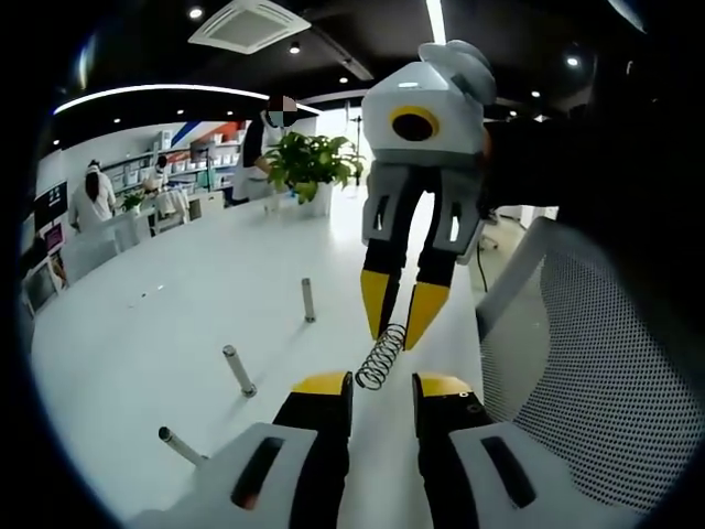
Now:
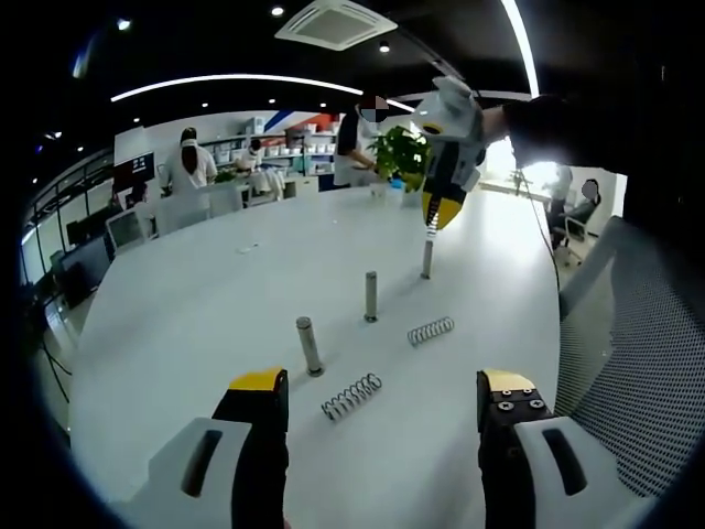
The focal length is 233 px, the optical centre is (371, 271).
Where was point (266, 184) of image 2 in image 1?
[170, 205]
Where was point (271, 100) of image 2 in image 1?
[180, 111]
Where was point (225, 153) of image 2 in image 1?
[133, 173]
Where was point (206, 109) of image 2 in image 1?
[118, 125]
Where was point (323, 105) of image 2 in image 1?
[230, 113]
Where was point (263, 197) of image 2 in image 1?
[169, 220]
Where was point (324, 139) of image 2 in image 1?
[230, 149]
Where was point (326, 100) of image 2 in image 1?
[233, 108]
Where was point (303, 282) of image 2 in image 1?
[182, 341]
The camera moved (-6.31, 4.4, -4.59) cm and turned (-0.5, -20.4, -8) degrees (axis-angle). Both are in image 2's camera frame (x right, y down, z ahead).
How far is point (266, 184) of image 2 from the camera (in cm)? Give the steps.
Match in image 1: (170, 205)
Lens distortion: too large to triangulate
Depth by eye ≈ 215.0 cm
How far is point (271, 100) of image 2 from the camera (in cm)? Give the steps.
Match in image 1: (180, 111)
Lens distortion: too large to triangulate
Depth by eye ≈ 301.3 cm
